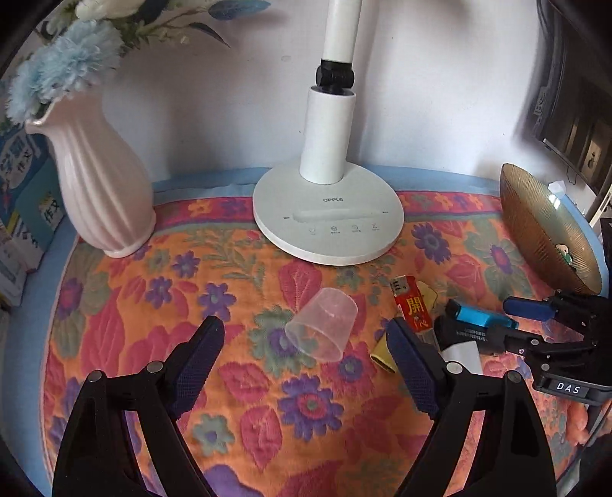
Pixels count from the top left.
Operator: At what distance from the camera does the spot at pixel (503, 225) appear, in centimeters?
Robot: approx. 26 cm
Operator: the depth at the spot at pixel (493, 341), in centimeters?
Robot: approx. 14 cm
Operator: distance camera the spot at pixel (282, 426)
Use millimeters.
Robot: approx. 117 mm
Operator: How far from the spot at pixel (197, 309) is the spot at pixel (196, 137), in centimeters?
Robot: approx. 22 cm
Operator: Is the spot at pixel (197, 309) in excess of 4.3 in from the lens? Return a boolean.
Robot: true
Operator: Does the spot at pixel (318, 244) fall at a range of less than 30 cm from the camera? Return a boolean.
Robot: true
